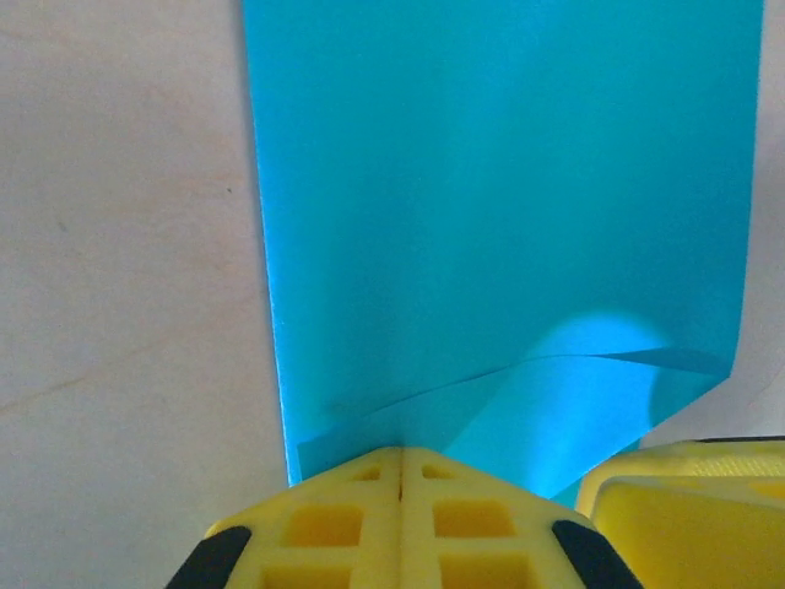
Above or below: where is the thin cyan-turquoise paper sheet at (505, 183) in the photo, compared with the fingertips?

above

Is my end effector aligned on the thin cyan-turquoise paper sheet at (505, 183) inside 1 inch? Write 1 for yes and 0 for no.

0

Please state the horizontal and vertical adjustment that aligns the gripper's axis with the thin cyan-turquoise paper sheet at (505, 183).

1.9 cm to the right, 5.1 cm up

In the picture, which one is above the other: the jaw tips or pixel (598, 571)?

the jaw tips

